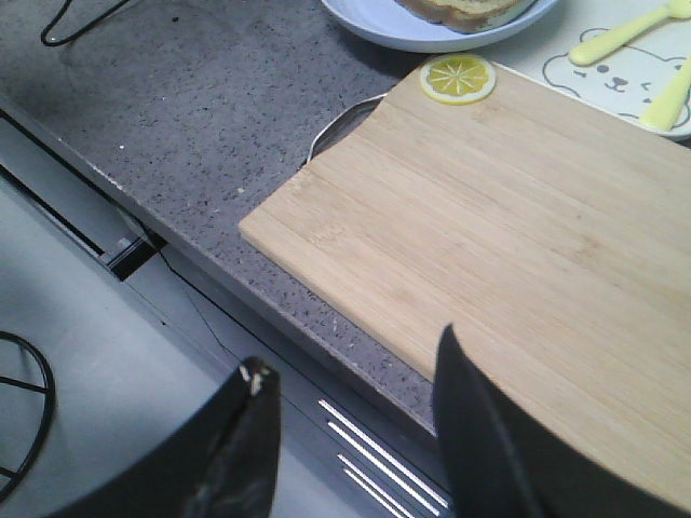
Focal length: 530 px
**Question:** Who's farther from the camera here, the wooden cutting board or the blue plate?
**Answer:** blue plate

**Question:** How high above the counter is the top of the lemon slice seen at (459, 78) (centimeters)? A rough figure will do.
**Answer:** 2

